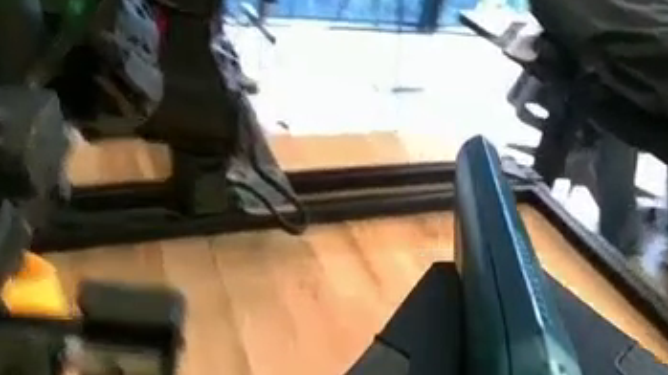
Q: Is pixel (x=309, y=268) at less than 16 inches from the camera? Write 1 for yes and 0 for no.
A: 0
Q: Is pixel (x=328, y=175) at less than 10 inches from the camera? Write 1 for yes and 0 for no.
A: 0
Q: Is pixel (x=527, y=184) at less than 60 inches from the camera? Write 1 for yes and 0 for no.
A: 1
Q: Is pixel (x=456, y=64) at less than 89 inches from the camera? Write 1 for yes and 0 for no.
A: 0
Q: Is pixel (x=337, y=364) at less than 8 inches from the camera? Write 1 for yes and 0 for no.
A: 0
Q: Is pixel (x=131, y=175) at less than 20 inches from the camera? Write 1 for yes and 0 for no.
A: 0
